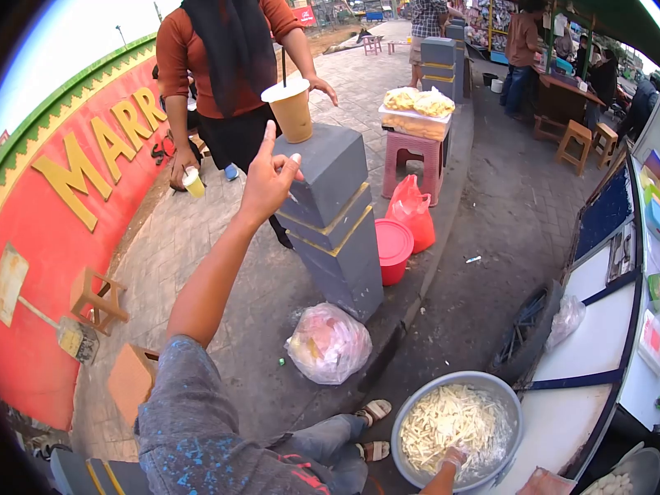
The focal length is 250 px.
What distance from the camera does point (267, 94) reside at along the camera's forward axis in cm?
39.1

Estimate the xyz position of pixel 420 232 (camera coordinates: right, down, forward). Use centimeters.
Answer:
(41.2, -7.1, 111.1)

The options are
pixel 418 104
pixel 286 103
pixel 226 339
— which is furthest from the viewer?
pixel 226 339

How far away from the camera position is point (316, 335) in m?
1.014

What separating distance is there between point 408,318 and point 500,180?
157.3cm

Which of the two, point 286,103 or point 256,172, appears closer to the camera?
point 256,172

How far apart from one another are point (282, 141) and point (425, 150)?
0.950m

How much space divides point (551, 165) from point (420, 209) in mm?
2058

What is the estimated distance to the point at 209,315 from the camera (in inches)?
12.99

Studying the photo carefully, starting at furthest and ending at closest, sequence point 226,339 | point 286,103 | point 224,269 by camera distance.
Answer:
point 226,339 → point 286,103 → point 224,269

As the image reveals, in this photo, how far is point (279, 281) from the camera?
1376mm

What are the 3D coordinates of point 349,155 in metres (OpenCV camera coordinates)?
(0.037, -0.183, 0.482)

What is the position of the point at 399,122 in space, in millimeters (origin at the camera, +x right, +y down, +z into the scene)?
(349, -653, 1162)

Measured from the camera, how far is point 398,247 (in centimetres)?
105.2

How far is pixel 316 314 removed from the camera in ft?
3.206

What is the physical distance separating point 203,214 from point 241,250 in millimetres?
1811

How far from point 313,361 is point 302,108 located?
0.959 meters

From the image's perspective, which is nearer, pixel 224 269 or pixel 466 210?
pixel 224 269

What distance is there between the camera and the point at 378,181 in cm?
170.1

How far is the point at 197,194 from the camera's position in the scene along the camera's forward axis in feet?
2.935

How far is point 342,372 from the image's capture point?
901mm

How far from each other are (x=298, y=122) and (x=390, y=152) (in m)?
0.980
